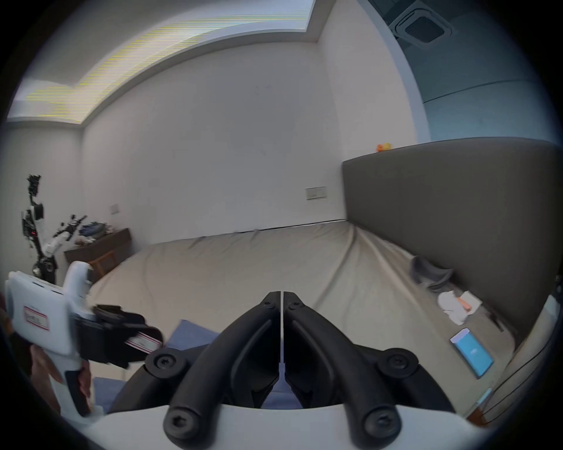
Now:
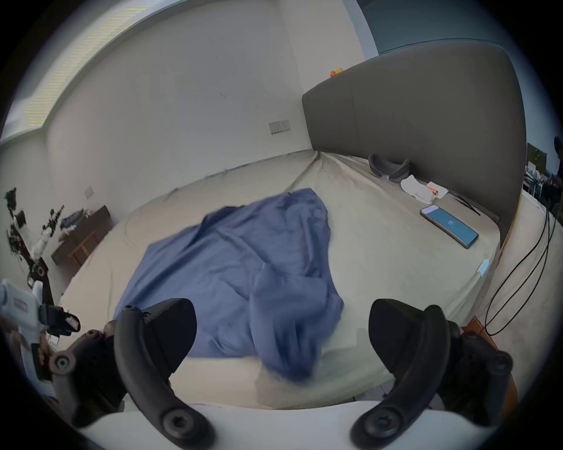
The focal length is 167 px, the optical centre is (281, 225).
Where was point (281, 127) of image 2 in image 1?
[317, 194]
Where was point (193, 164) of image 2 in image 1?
[224, 217]
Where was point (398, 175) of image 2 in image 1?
[438, 287]
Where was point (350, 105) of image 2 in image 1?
[397, 191]
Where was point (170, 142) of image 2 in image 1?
[204, 189]
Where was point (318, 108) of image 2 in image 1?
[360, 182]
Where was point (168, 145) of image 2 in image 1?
[201, 192]
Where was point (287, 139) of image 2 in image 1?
[322, 207]
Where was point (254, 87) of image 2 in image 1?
[295, 147]
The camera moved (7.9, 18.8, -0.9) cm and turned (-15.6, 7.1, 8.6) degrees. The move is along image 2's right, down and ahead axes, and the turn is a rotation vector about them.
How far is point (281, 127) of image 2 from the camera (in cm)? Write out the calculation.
In image 1: (317, 194)
Lens distortion: too large to triangulate
Depth ≈ 130.1 cm
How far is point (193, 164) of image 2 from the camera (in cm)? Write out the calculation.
In image 1: (224, 217)
Lens distortion: too large to triangulate
Depth ≈ 126.9 cm
